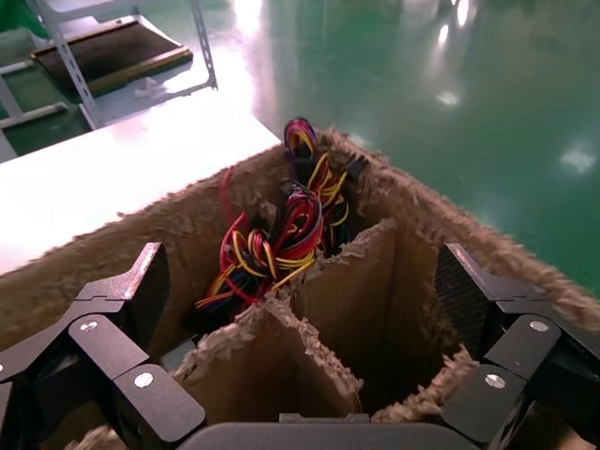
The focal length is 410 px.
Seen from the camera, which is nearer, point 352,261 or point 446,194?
point 352,261

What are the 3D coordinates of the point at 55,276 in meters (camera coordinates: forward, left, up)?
(0.248, 0.154, -0.032)

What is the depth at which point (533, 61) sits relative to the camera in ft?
7.488

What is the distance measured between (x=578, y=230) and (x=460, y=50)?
1421 mm

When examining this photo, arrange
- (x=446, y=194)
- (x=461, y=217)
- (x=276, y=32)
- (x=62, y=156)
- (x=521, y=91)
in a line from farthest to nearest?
1. (x=276, y=32)
2. (x=521, y=91)
3. (x=446, y=194)
4. (x=62, y=156)
5. (x=461, y=217)

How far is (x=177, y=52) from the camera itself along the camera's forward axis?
1621mm

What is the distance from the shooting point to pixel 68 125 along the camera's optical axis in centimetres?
208.7

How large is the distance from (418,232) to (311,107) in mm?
1995

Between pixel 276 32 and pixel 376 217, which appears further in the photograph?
pixel 276 32

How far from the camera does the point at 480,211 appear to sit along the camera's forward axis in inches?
61.43

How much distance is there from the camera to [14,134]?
81.90 inches

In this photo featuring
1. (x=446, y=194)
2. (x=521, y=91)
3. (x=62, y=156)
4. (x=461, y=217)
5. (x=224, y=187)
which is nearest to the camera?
(x=461, y=217)

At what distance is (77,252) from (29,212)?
0.546m

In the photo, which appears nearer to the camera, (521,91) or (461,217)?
(461,217)

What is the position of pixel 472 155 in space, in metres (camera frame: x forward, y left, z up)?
(1.783, -0.727, 0.296)

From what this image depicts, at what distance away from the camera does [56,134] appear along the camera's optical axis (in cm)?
204.3

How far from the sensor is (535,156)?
5.714 ft

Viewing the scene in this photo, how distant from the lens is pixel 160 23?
3050 millimetres

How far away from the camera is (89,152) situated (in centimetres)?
79.4

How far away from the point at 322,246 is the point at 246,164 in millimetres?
83

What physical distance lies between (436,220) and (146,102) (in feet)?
4.741

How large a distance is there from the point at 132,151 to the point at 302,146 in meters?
0.590

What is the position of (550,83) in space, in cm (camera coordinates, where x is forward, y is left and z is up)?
(211.9, -125.2, 70.6)
